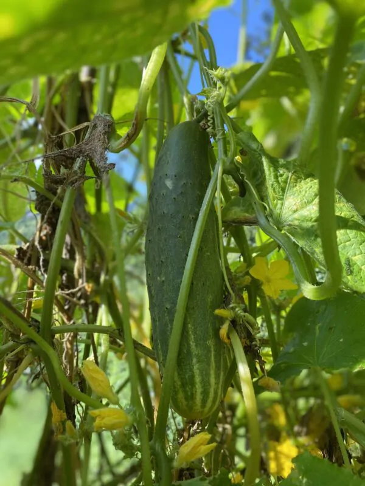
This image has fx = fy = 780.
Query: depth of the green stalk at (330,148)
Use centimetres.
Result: 38 cm
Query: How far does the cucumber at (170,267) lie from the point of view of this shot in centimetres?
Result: 54 cm
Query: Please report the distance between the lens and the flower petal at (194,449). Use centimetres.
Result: 48 cm
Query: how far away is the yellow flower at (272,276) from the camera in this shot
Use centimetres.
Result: 58 cm
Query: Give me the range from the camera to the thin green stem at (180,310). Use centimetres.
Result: 51 cm
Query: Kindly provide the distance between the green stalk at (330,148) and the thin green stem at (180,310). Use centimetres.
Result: 17 cm
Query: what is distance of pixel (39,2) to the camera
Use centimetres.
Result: 32 cm
